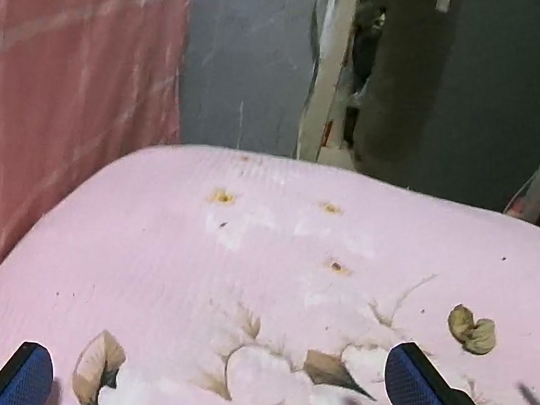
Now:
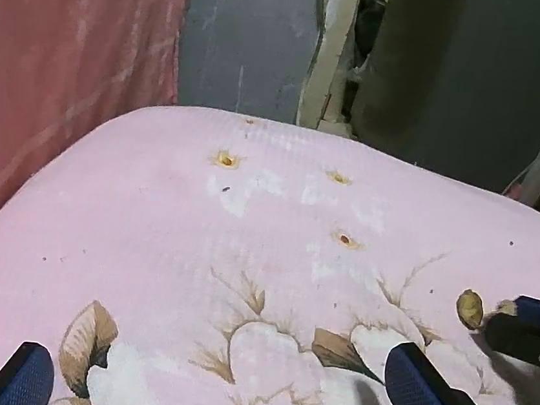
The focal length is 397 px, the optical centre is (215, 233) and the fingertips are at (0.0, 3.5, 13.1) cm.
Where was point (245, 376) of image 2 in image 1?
[241, 394]
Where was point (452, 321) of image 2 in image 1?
[444, 337]
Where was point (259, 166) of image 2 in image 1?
[254, 201]
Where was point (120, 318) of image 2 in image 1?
[127, 345]
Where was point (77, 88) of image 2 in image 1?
[82, 131]
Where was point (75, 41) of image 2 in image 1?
[79, 88]
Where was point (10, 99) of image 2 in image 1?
[19, 145]
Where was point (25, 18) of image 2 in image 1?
[31, 69]
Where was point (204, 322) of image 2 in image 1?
[203, 347]
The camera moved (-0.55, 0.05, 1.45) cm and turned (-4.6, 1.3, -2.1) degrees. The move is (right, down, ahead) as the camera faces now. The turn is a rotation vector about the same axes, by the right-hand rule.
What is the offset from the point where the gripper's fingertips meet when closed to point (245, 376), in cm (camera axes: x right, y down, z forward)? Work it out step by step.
Match in image 1: (241, 394)
Lens distortion: small
Without the rotation = (241, 394) rotated by (4.6, -1.3, 2.1) degrees = (226, 358)
Parallax in x = 226 - 245 = -19 px
Pixels from centre = 226 - 215 = 11 px
Depth = (focal length × move right - pixels from centre × move ahead) / parallax = (397 × (-0.55) - 11 × 1.45) / (-19) = (-218.35 - 15.95) / (-19) = -234.3 / (-19) = 12.3 cm
Right of the camera ≈ 1.0 cm
Down from the camera ≈ 4.7 cm
From the fingertips = (right, down, depth) - fingertips = (1.0, 4.7, 12.3) - (0.0, 3.5, 13.1) = (1.0, 1.2, -0.8) cm
Between the fingers? yes
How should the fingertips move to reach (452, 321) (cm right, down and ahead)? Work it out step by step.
Match in image 1: (444, 337)
Lens distortion: too large to triangulate
Estimated depth ≈ 16.7 cm
Right of the camera ≈ 11.7 cm
Down from the camera ≈ 4.4 cm
From the fingertips = (right, down, depth) - fingertips = (11.7, 4.4, 16.7) - (0.0, 3.5, 13.1) = (11.7, 0.9, 3.6) cm
Between the fingers? no
